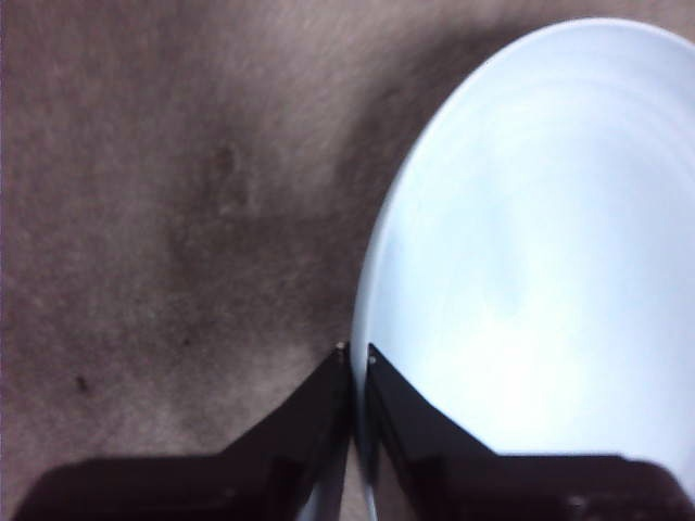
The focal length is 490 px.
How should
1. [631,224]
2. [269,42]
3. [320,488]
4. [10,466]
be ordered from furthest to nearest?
[631,224]
[269,42]
[10,466]
[320,488]

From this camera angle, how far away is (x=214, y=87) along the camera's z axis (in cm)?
15.1

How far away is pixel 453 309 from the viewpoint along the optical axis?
157mm

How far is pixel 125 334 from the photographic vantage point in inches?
5.58

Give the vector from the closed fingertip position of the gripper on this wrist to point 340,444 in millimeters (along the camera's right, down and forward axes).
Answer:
(-3, 12, -28)

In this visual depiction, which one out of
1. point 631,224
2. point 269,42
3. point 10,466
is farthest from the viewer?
point 631,224

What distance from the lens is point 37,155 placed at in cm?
13.7

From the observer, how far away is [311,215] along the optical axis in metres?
0.158

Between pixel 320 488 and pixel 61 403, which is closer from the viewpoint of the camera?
pixel 320 488

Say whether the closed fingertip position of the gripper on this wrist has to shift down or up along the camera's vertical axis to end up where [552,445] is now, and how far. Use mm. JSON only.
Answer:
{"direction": "down", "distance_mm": 37}

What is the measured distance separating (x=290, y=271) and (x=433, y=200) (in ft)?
0.163

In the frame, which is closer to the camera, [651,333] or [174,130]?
[174,130]

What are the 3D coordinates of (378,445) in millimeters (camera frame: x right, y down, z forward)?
(4, 37, 98)

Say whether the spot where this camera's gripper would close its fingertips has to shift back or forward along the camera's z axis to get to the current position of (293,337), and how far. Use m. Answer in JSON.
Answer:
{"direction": "forward", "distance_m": 0.023}

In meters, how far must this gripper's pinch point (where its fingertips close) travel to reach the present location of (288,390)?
0.033

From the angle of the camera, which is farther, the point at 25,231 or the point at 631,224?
the point at 631,224

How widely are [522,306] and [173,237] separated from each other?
0.116 metres

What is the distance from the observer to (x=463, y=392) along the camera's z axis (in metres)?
0.159

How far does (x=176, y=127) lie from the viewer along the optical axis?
148mm

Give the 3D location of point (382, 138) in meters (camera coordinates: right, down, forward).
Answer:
(0.009, -0.041, 0.165)

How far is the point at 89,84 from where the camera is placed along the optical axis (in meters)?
0.141

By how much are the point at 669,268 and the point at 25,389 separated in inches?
8.71

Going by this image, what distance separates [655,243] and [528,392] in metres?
0.079

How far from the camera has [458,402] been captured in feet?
0.516

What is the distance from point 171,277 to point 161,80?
0.058m

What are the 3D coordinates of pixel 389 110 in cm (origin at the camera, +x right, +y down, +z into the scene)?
(1.1, -5.1, 16.6)

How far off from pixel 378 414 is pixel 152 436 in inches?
3.20
